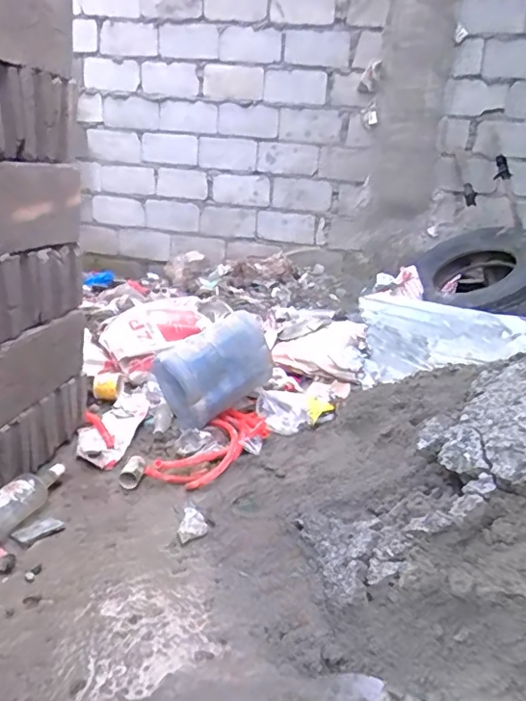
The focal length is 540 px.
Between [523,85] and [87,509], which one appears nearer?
[87,509]

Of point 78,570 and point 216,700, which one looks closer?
point 216,700

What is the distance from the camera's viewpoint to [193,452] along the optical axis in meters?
1.567

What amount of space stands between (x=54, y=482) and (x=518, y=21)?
7.996ft

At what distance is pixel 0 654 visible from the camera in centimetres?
93.8

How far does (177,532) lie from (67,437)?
0.478m

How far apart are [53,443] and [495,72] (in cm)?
240.4

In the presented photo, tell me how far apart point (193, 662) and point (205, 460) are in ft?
2.112

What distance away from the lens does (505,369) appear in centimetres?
135.7

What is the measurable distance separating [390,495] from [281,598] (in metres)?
0.331

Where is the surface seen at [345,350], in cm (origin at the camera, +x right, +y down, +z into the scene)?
(28.3, 0.2, 186.3)

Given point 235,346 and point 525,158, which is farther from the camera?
point 525,158

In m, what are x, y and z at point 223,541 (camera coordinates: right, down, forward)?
(-0.091, 0.435, 1.236)

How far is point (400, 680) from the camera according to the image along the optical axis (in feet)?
2.868

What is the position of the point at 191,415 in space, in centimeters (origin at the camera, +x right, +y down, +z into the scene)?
(-21.7, 19.7, 164.5)

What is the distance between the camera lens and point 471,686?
863 mm

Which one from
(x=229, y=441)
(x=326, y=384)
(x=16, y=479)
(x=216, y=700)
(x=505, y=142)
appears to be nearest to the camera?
(x=216, y=700)

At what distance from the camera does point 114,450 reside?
152.6 centimetres

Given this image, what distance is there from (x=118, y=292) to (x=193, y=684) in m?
1.995

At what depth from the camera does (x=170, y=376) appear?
1640 mm

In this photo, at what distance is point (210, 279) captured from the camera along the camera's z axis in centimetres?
288.9

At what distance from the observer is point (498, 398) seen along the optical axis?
1226 millimetres

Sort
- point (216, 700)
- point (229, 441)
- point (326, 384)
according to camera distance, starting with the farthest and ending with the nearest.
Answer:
point (326, 384), point (229, 441), point (216, 700)
